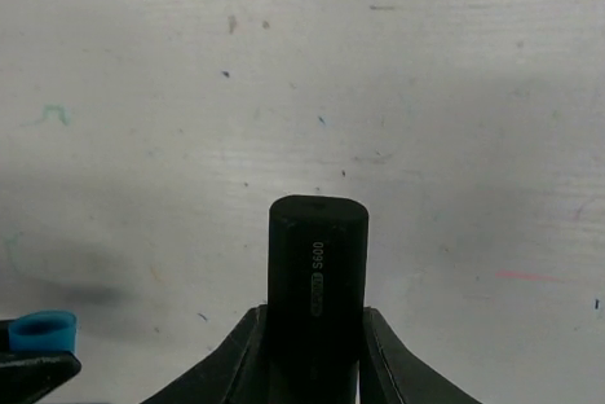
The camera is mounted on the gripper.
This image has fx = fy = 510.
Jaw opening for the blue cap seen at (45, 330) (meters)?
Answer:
0.018
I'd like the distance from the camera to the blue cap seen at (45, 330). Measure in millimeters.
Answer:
226
